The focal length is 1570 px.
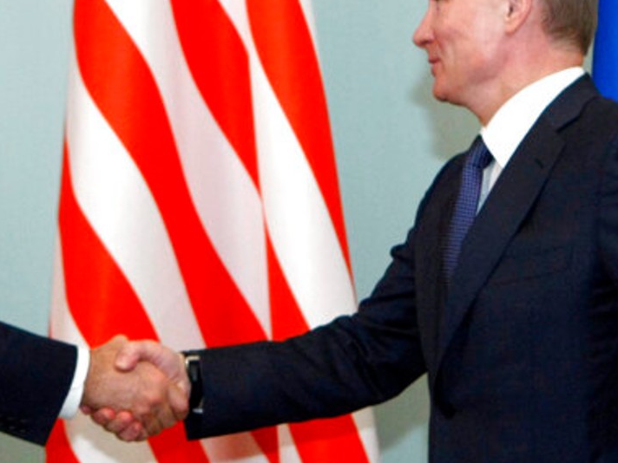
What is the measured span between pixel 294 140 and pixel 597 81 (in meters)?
0.58

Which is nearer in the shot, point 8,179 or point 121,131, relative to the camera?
point 121,131

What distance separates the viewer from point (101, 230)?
117 inches

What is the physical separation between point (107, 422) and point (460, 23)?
933 millimetres

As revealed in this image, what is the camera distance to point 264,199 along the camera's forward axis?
3.08 metres

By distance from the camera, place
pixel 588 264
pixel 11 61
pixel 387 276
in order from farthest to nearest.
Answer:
pixel 11 61, pixel 387 276, pixel 588 264

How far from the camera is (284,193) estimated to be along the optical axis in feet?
10.0

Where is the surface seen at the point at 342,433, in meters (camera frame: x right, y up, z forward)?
(0.07, -0.40, 3.14)

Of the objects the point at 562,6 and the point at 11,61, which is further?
the point at 11,61

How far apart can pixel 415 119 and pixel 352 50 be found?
22 cm

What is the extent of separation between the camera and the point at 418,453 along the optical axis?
3643 mm

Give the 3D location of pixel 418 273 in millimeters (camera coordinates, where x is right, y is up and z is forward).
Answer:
(168, -65, 2436)

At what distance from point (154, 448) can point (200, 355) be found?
1.14 feet

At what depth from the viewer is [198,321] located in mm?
3094

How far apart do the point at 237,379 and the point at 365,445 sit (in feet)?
1.65

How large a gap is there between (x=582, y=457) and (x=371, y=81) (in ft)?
5.47

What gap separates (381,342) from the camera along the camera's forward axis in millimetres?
2777

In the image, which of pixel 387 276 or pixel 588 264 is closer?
pixel 588 264

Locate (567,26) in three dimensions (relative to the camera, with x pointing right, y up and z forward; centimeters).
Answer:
(38, 30, 235)

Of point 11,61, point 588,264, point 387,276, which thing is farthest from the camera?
point 11,61

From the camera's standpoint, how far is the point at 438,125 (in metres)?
3.62

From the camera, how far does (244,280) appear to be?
123 inches

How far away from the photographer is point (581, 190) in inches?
85.2
